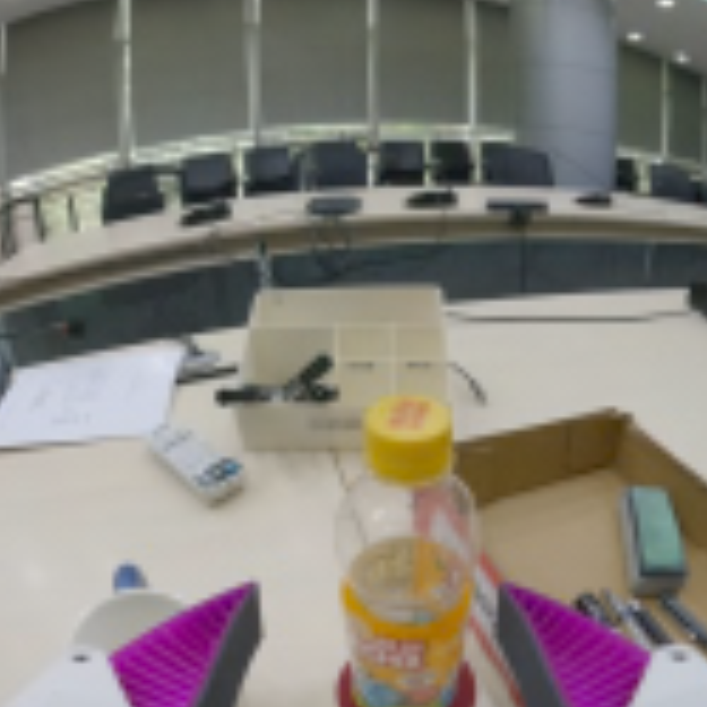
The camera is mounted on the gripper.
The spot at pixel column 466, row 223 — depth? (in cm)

187.7

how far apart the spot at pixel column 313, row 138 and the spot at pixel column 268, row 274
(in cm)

384.7

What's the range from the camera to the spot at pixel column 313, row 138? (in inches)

204.0

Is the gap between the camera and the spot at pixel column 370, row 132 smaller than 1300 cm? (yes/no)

yes

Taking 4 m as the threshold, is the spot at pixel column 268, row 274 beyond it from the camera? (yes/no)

no

